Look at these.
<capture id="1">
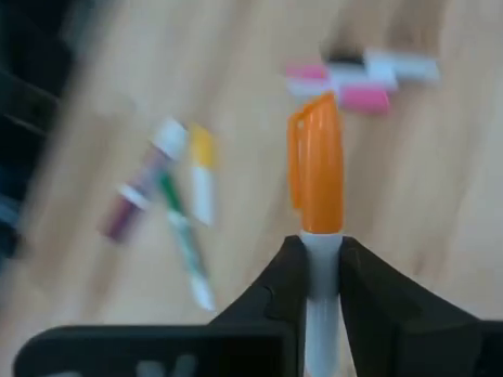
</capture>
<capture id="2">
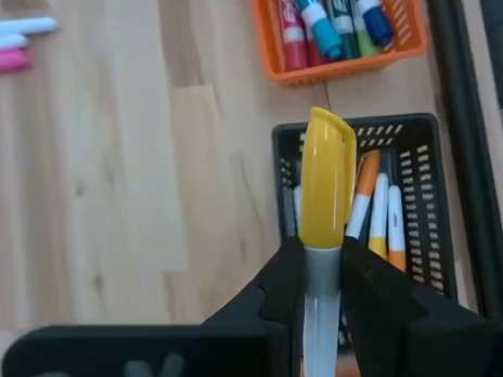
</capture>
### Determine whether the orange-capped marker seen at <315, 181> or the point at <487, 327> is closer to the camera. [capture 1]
point at <487, 327>

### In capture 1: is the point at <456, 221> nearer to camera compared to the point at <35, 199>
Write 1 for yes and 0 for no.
1

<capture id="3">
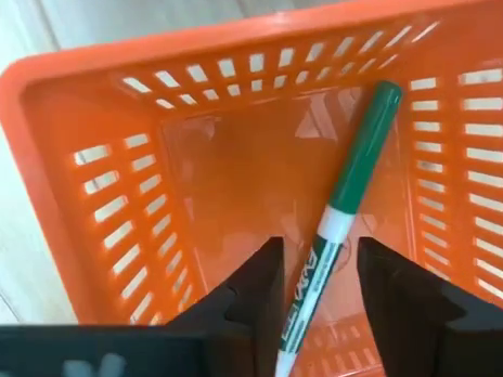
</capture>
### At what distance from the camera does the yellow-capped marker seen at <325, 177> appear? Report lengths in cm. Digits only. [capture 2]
9.6

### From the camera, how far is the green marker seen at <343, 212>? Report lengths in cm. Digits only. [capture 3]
12.4

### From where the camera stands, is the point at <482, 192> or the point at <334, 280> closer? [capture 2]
point at <334, 280>

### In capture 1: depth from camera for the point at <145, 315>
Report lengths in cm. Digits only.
32.9

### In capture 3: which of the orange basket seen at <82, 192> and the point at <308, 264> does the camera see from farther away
point at <308, 264>

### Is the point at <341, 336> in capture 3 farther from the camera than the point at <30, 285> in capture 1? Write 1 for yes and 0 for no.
0

